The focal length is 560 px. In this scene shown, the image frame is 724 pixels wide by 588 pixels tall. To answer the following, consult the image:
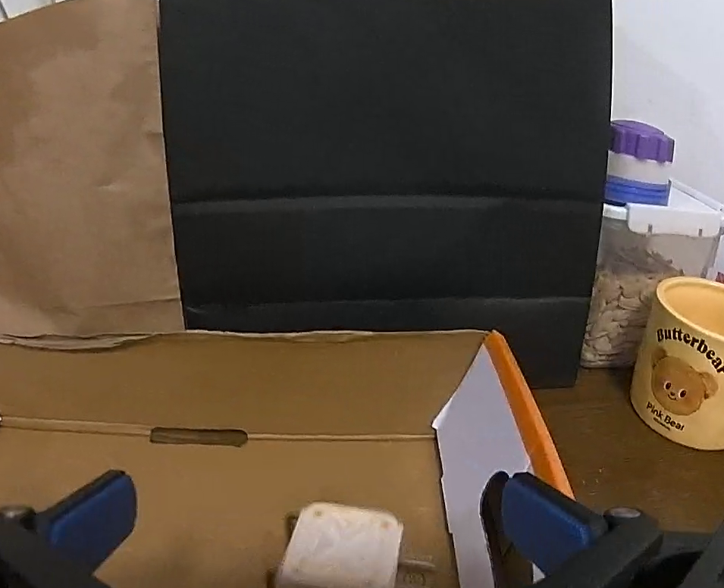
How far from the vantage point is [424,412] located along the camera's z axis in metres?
0.305

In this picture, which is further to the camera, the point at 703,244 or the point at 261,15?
the point at 703,244

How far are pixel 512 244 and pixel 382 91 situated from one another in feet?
0.377

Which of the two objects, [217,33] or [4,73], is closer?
[217,33]

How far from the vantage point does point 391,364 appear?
292mm

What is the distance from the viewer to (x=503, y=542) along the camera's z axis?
0.200 meters

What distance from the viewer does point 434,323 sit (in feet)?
1.123

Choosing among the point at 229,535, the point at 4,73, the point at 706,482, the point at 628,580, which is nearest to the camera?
the point at 628,580

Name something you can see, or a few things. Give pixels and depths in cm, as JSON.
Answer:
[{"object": "open cardboard box", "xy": [207, 395], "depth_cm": 30.1}]

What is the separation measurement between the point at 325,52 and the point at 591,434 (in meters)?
0.265

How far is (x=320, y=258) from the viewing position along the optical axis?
323 millimetres

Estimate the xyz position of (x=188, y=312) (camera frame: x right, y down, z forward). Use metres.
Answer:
(-0.105, 0.010, 0.332)

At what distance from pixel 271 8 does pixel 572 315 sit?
254 mm

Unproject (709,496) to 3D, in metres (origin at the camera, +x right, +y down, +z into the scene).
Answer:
(0.198, 0.108, 0.258)

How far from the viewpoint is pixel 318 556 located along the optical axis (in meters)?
0.194

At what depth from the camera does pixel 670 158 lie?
0.323 meters

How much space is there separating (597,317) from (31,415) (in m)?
0.378

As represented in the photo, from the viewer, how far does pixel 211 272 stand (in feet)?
1.057
